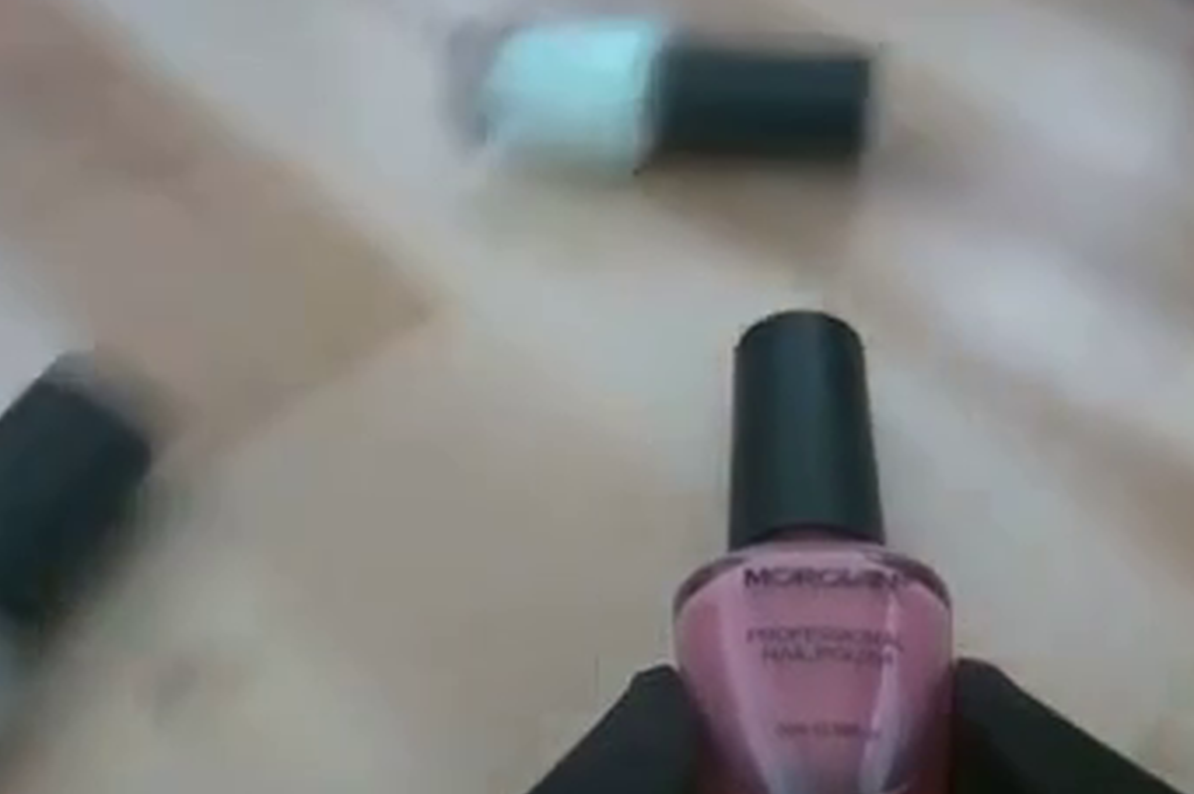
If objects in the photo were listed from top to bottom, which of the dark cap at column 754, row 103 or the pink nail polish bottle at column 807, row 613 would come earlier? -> the dark cap
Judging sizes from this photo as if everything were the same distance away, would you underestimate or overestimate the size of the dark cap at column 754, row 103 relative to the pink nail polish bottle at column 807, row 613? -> underestimate
